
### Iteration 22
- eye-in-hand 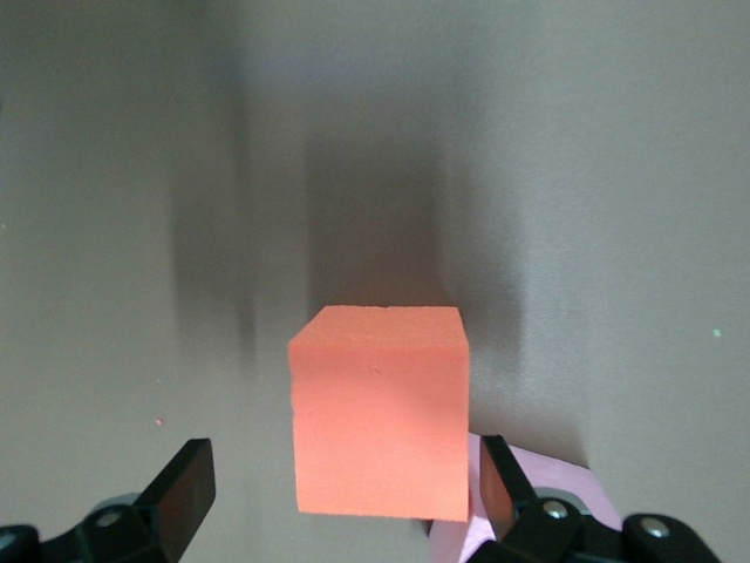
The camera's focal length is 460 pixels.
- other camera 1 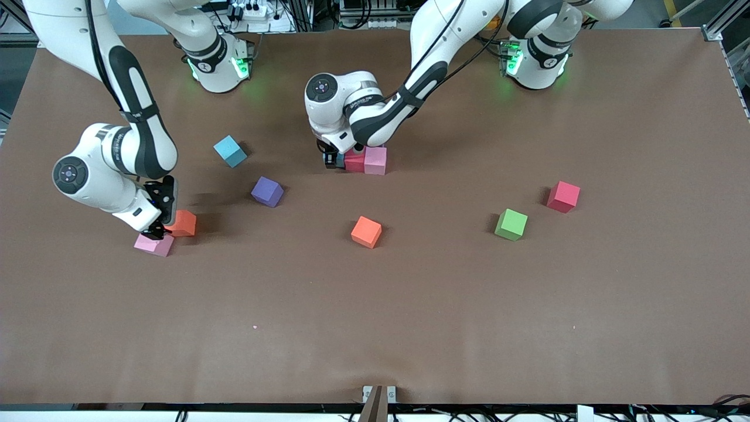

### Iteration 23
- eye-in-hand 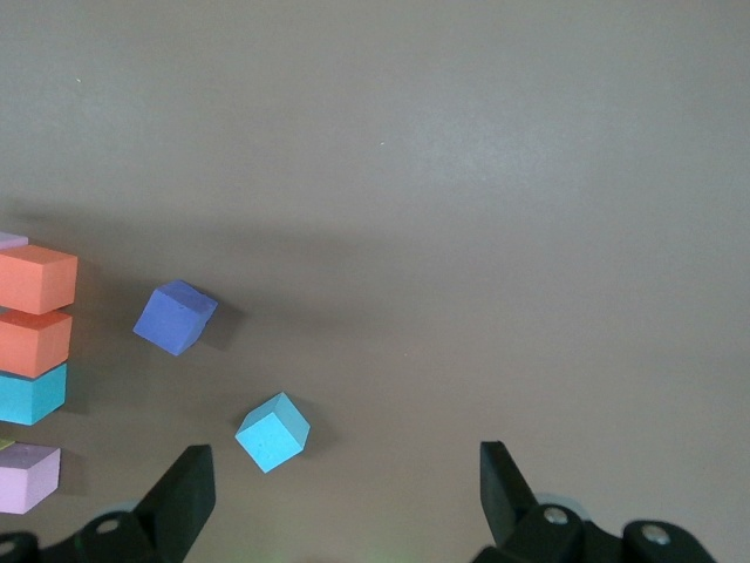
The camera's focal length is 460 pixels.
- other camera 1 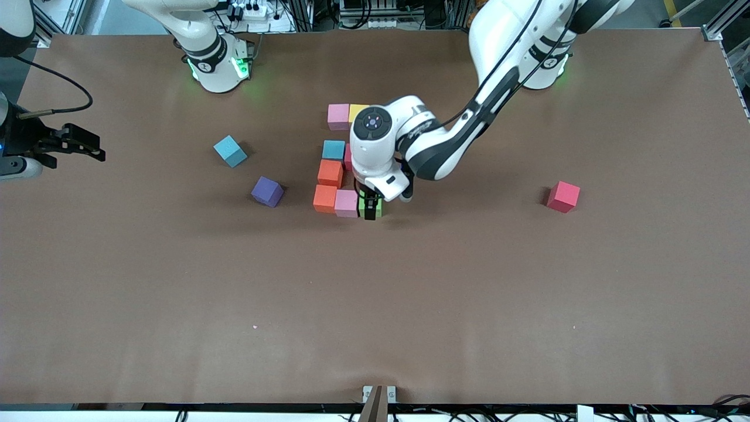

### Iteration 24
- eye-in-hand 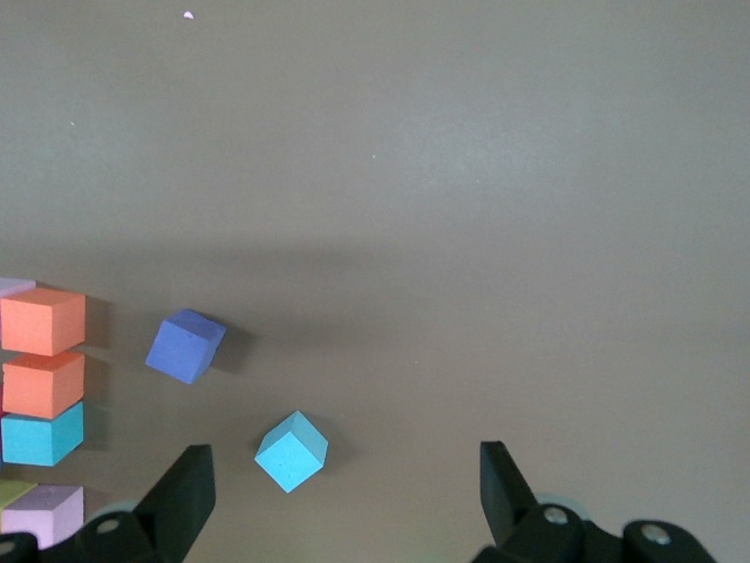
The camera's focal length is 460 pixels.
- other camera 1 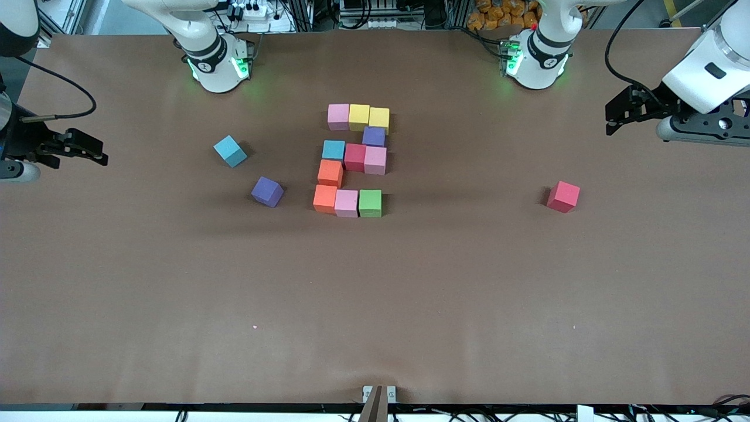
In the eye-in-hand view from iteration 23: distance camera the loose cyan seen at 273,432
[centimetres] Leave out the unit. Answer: 54.0
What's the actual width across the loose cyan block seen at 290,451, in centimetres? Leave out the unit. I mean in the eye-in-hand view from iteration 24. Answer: 7.8
